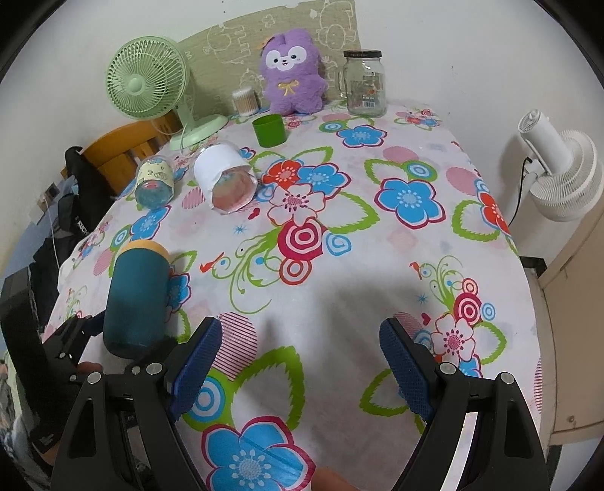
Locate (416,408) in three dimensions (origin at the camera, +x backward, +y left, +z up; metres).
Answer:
(-0.065, -0.043, -0.056)

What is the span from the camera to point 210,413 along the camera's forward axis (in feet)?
0.463

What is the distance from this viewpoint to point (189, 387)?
7.2cm

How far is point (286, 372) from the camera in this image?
15.4cm

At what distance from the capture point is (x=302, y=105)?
0.420 meters

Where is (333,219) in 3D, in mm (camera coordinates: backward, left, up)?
(-234, -34, 40)

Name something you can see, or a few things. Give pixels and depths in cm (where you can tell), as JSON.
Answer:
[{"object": "small green cup", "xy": [268, 130], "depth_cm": 33.7}, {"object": "white fan", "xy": [558, 178]}]

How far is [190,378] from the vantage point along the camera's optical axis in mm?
75

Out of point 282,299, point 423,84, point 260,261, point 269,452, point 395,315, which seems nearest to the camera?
point 269,452

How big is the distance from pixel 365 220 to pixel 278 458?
222 millimetres

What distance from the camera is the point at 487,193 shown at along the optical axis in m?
0.220

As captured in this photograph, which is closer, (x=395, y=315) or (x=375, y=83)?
(x=395, y=315)

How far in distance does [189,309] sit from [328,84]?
0.557 metres

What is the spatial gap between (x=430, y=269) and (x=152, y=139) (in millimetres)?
869

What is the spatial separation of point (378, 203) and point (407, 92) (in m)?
0.439

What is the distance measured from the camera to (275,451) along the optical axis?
0.119 m

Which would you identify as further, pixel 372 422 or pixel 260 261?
pixel 260 261

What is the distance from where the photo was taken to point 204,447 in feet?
0.405
